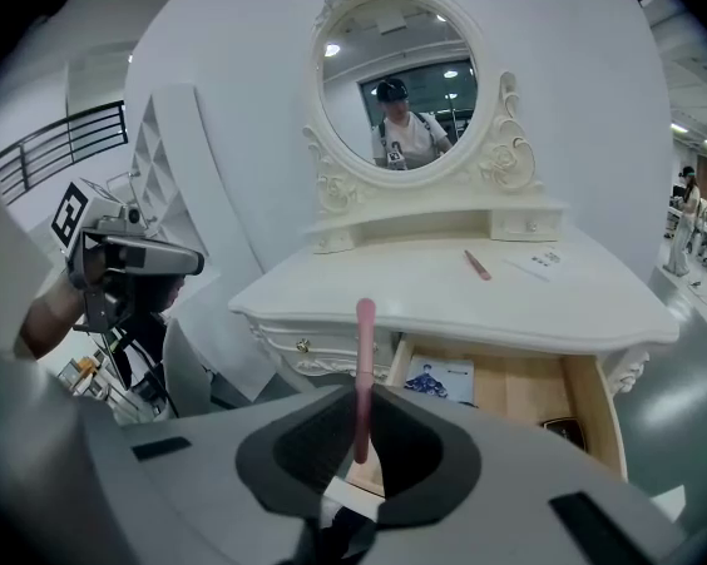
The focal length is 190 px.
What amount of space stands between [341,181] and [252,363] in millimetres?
1169

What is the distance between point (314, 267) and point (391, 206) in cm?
30.3

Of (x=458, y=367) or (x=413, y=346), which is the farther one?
(x=413, y=346)

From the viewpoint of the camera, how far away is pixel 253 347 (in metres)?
1.109

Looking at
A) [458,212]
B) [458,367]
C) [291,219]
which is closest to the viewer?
[458,367]

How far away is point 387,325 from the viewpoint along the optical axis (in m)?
0.270

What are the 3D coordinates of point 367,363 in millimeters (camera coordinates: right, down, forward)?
(10, 56, 123)

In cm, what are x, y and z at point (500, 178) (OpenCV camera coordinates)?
(38.0, -28.0, 38.5)

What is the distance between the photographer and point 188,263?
0.164 m

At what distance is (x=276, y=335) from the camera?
44.8cm

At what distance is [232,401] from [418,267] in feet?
4.870

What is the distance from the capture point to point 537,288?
21.5 centimetres

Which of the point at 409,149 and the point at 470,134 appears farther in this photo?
the point at 409,149

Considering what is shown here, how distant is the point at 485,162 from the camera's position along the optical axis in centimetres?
38.5

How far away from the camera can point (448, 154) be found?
418mm

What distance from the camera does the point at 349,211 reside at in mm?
636

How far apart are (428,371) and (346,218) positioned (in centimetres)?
48.2
